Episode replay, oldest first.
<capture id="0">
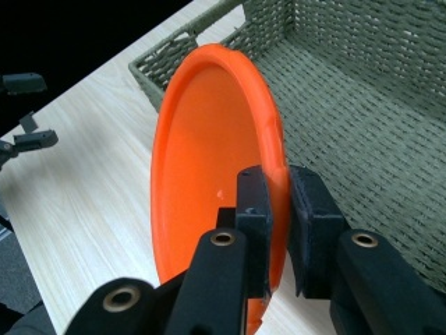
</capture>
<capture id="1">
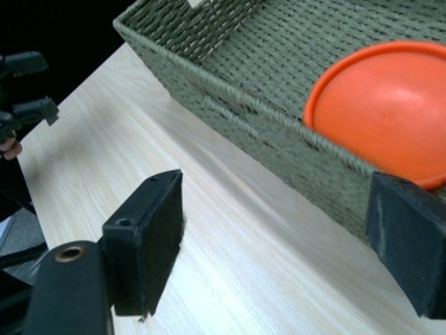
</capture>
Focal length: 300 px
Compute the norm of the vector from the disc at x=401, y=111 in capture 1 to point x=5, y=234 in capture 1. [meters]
2.01 meters
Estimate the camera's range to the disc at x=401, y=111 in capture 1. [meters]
0.25 meters
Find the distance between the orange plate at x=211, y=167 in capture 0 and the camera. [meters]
0.21 meters
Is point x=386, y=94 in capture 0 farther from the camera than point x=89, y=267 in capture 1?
yes
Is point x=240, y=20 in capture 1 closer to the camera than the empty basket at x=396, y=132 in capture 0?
no
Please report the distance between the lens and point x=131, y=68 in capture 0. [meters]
0.35 meters
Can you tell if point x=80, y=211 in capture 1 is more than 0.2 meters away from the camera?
yes
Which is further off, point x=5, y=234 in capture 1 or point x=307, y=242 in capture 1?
point x=5, y=234 in capture 1
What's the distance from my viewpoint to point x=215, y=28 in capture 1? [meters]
0.41 meters
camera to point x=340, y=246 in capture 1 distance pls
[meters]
0.23 meters
